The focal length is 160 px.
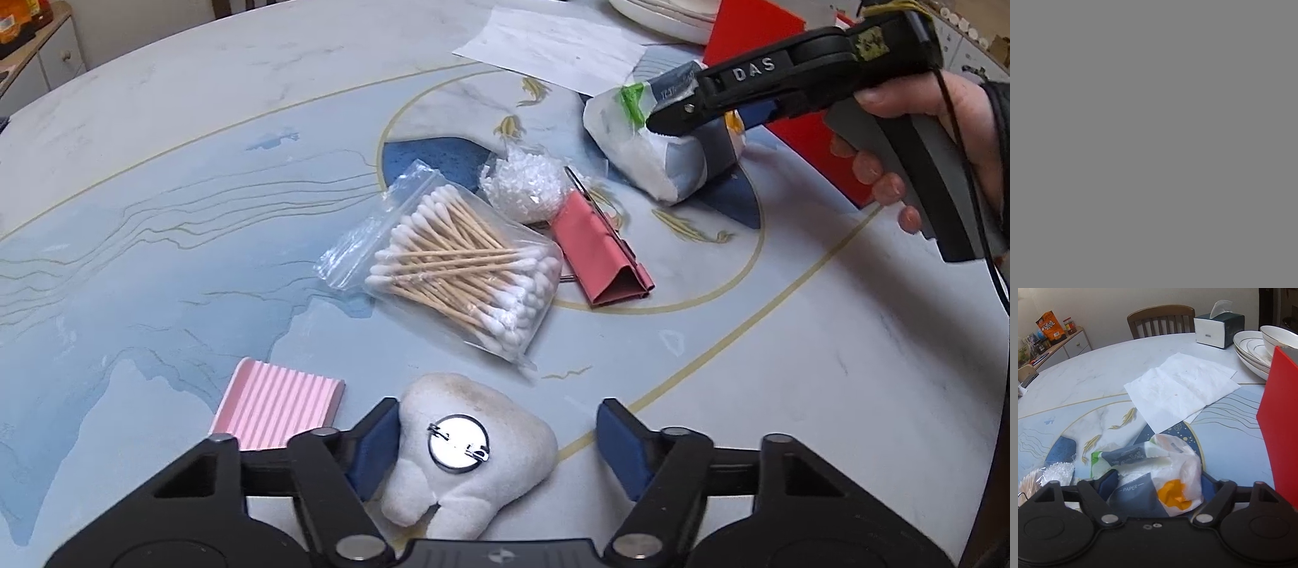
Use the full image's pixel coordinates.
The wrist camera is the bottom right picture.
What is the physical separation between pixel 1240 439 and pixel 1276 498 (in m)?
0.13

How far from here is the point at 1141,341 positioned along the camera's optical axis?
0.46m

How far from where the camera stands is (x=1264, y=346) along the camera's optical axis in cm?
25.3

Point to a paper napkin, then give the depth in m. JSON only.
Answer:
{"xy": [1180, 389], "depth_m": 0.256}

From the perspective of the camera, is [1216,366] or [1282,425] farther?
[1216,366]

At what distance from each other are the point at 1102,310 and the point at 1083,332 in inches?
8.99

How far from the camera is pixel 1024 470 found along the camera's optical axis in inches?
8.47

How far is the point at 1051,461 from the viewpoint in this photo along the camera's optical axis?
217mm

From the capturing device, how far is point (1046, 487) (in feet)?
0.23

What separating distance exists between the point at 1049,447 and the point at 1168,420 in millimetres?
213

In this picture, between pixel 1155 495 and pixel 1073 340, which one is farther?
pixel 1073 340

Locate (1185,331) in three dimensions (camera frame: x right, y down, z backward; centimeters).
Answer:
(18.2, -64.5, -92.0)

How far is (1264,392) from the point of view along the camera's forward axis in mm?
162

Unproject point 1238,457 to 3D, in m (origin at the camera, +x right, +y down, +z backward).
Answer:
(0.092, 0.033, -0.167)

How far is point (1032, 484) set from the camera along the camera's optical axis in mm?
169

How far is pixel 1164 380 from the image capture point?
0.28 metres

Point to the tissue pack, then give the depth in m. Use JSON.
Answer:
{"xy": [1161, 471], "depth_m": 0.121}

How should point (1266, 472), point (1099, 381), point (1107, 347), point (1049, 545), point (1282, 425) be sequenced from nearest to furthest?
point (1049, 545), point (1282, 425), point (1266, 472), point (1099, 381), point (1107, 347)

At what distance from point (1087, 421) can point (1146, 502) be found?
0.642ft
